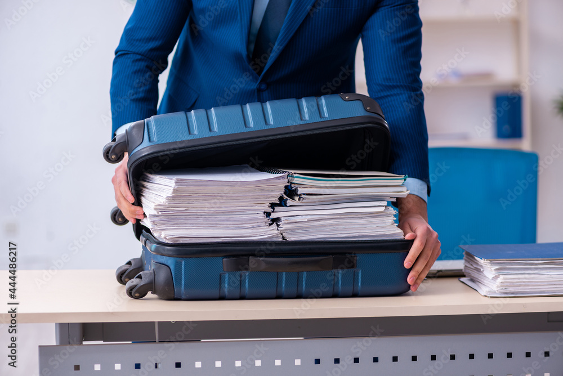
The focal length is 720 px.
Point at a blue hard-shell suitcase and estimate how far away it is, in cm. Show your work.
Location: (257, 147)
Opposite edges: (115, 208), (412, 242)
Size in the image = √((412 - 115)² + (242 - 208)²) = 299 px
Actual size ≈ 56.3 cm
Depth = focal length · actual size / size in the image = 720 · 56.3 / 299 = 135.6 cm
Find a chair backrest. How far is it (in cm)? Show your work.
Location: (482, 197)
Opposite edges: (428, 206), (537, 188)
Size in the image = √((537 - 428)² + (206 - 188)²) = 110 px
Actual size ≈ 36.6 cm
Depth = focal length · actual size / size in the image = 720 · 36.6 / 110 = 239.6 cm
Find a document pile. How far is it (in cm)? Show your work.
Location: (210, 204)
Opposite edges: (143, 205), (277, 200)
Size in the image = √((277 - 143)² + (205 - 200)²) = 134 px
Actual size ≈ 24.8 cm
Depth = focal length · actual size / size in the image = 720 · 24.8 / 134 = 133.3 cm
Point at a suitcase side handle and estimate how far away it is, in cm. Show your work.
Location: (288, 263)
Opposite edges: (223, 264), (354, 262)
Size in the image = √((354 - 223)² + (264 - 262)²) = 131 px
Actual size ≈ 24.8 cm
Depth = focal length · actual size / size in the image = 720 · 24.8 / 131 = 136.3 cm
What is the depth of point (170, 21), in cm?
174.0
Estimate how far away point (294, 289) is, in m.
1.38
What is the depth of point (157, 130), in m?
1.29
